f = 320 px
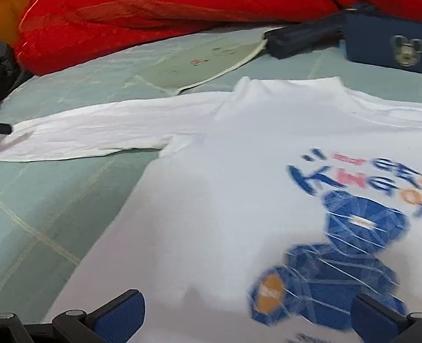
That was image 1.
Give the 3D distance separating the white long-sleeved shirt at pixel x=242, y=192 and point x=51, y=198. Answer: 225 millimeters
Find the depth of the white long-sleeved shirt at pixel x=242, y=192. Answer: 266 millimeters
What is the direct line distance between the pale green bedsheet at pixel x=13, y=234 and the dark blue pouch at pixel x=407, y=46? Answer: 564 millimeters
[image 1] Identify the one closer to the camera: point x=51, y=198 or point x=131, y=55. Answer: point x=51, y=198
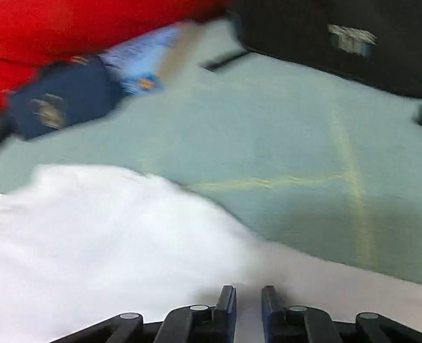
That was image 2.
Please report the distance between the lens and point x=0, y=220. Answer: 286 millimeters
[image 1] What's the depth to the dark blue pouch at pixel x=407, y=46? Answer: 376 millimeters
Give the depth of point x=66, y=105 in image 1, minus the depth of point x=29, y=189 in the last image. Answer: 248 millimeters
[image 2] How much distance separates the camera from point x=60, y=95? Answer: 367 millimeters
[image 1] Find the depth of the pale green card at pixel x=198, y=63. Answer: 541 millimeters
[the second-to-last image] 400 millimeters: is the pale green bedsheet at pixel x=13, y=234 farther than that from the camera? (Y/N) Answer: N
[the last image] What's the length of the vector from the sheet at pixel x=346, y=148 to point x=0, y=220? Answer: 333 millimeters
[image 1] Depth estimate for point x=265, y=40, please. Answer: 501 millimeters
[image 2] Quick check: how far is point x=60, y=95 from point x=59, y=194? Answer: 168 millimeters
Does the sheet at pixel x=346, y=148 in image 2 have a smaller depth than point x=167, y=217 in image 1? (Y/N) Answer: Y
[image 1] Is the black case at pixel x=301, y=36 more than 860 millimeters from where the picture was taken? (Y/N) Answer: N
